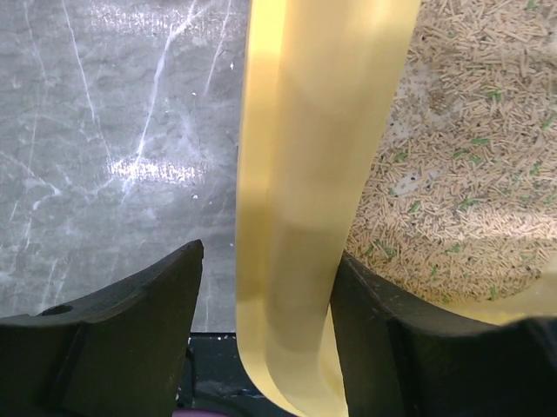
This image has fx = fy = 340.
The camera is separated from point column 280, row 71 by 12.6 centimeters.
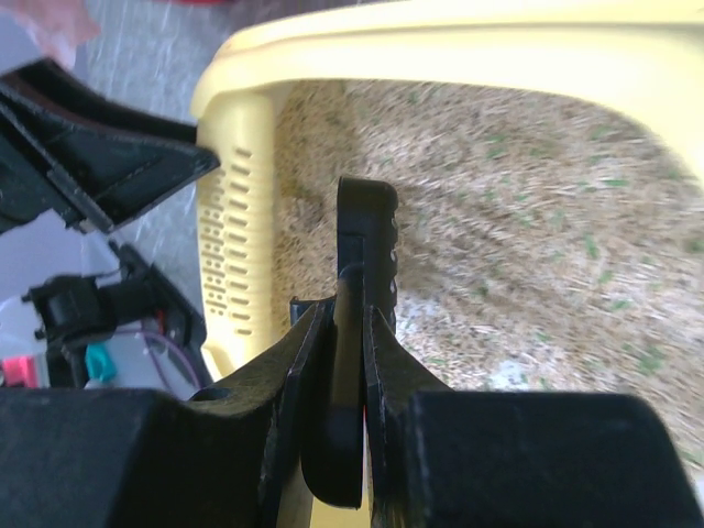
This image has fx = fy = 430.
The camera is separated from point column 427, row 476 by 3.2 centimeters.
